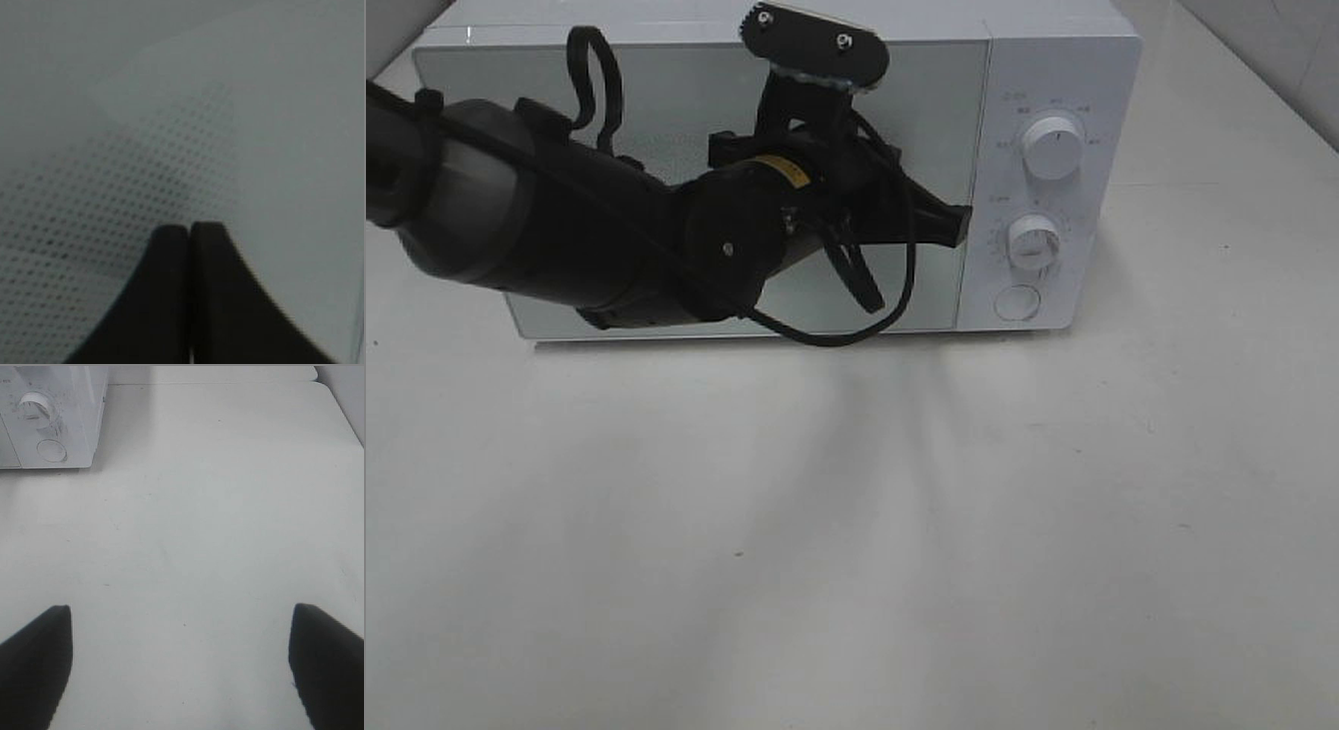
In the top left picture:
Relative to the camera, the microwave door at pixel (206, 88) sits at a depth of 4.4 inches.
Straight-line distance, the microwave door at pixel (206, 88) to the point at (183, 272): 1.3 inches.
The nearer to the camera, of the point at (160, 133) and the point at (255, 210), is the point at (160, 133).
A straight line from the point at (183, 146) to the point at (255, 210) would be 1.2 inches long.
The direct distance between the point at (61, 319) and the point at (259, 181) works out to 1.9 inches.
